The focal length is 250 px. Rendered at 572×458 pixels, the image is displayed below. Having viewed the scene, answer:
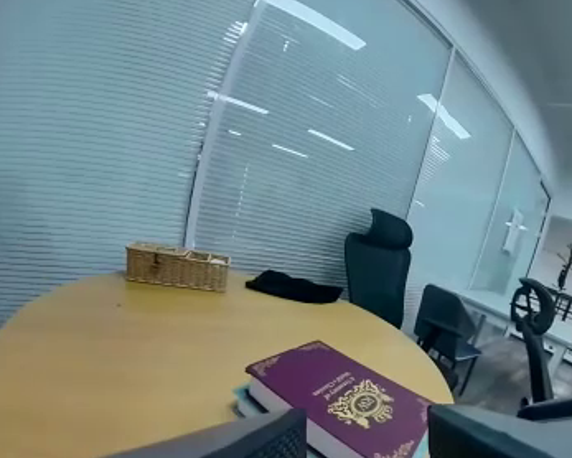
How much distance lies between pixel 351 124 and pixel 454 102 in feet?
2.742

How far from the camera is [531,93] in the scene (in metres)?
1.712

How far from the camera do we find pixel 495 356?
191.0 cm

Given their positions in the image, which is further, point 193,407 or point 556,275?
point 556,275

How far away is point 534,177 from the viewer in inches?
79.33

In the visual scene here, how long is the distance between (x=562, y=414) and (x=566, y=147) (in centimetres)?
422.3

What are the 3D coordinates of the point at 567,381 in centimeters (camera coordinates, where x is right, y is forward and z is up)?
(319.4, 130.5, -164.5)

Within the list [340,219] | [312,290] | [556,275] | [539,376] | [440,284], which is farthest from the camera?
[556,275]

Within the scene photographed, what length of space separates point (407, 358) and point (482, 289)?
2.122 meters

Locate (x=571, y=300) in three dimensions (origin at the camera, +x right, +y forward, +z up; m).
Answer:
(3.870, 1.896, -0.776)

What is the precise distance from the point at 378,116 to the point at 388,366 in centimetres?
114.6

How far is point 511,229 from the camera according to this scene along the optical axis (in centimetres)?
193.9

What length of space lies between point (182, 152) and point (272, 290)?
23.11 inches

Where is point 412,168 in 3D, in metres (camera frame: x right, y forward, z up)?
(0.688, 1.302, 0.370)

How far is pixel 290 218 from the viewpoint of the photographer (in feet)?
3.624

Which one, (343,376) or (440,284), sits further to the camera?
(440,284)

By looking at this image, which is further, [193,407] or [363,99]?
[363,99]

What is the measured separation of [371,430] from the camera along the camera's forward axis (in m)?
0.187

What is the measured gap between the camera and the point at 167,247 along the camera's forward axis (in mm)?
809

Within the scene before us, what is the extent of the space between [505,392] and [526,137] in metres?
2.531

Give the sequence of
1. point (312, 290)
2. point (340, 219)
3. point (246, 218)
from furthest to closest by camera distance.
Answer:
point (340, 219)
point (246, 218)
point (312, 290)

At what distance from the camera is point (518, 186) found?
6.120ft

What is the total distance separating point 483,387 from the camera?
134.1 cm
